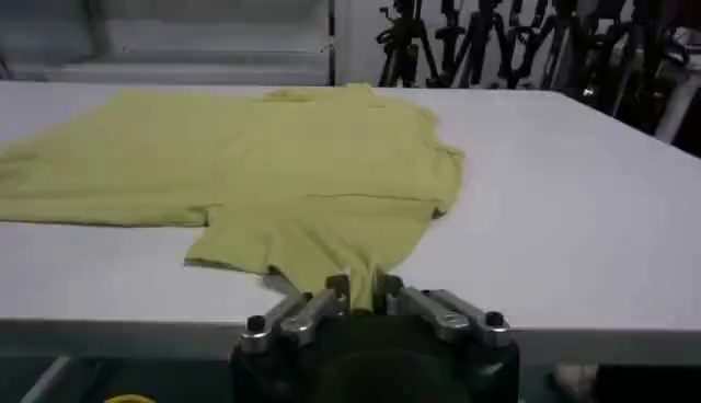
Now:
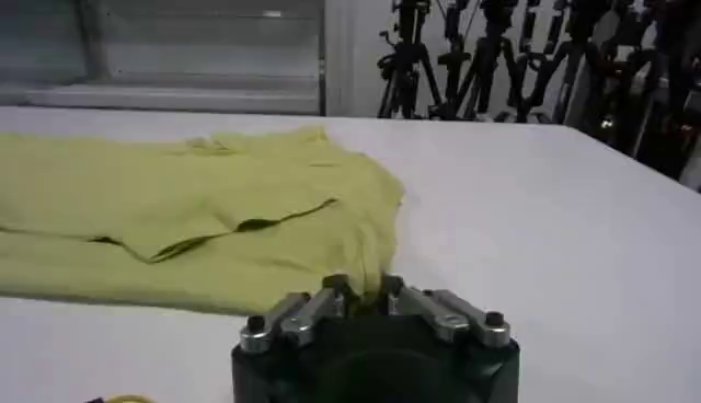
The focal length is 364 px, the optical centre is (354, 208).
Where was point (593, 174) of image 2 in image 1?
[575, 128]
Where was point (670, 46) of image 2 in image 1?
[646, 19]
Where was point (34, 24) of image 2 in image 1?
[43, 2]
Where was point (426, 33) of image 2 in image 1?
[425, 8]
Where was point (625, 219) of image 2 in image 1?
[599, 158]
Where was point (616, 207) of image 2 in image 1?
[592, 150]
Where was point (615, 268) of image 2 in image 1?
[590, 187]
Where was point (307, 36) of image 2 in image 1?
[311, 12]
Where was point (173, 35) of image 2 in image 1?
[177, 12]
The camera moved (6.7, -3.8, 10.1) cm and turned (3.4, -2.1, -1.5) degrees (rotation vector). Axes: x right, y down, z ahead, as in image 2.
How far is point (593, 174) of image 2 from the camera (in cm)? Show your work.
Match in image 1: (575, 128)
Lens distortion: small
With the camera's turn undone = (575, 128) rotated by (-3.4, 2.1, 1.5) degrees = (593, 155)
Parallax in y = 155 − 174 = -19 px
Pixels from centre = 155 − 208 = -53 px
Depth = (focal length × move down − pixels from centre × move ahead) ÷ parallax = (364 × (-3.8) − (-53) × 10.1) ÷ (-19) = (-1383.2 − (-535.3)) ÷ (-19) = -847.9 ÷ (-19) = 44.6 cm
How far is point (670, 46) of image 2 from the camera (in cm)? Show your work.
Match in image 1: (646, 19)
Lens distortion: small
With the camera's turn undone = (646, 19) rotated by (-3.4, 2.1, 1.5) degrees = (664, 48)
Parallax in x = 664 − 670 = -6 px, too small to triangulate
Depth ≈ 107.6 cm
